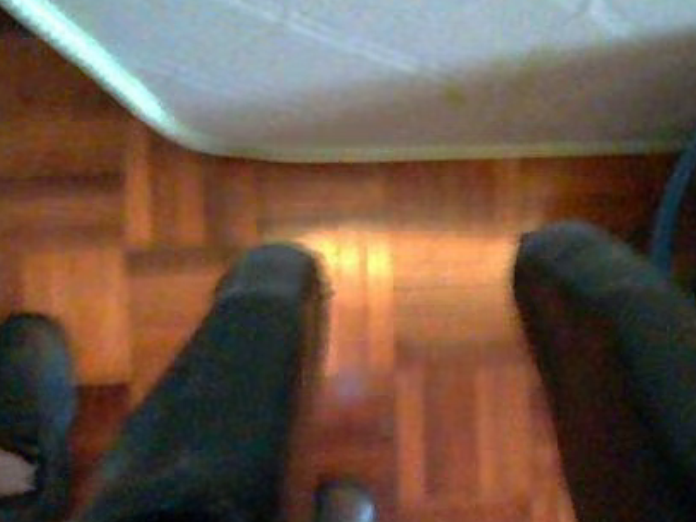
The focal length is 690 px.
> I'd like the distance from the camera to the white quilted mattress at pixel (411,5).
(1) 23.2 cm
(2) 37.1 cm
2
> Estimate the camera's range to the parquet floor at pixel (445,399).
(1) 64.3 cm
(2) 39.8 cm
1
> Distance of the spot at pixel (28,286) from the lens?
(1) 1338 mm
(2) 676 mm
2
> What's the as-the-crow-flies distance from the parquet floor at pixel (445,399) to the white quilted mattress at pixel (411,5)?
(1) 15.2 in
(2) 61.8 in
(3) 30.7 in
1
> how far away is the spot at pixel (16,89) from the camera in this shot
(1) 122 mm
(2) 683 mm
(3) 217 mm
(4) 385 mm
2
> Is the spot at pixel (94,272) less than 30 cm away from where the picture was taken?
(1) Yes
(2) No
2
